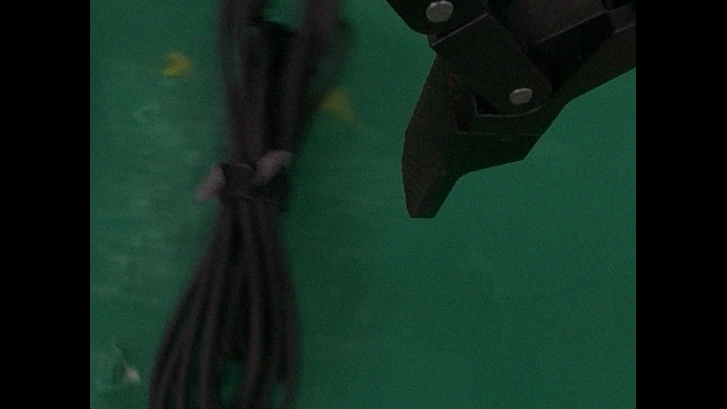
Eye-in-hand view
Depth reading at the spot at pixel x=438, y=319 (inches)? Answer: 9.3
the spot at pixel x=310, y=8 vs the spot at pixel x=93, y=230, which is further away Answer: spot at pixel x=310, y=8
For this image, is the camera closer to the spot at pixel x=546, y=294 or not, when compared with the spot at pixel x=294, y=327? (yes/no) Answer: no
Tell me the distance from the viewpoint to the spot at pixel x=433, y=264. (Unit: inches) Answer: 9.5
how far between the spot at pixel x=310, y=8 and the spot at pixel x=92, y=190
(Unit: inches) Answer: 4.4
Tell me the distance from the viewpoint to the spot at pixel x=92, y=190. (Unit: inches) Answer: 8.5
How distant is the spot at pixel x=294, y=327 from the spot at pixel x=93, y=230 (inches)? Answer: 3.2
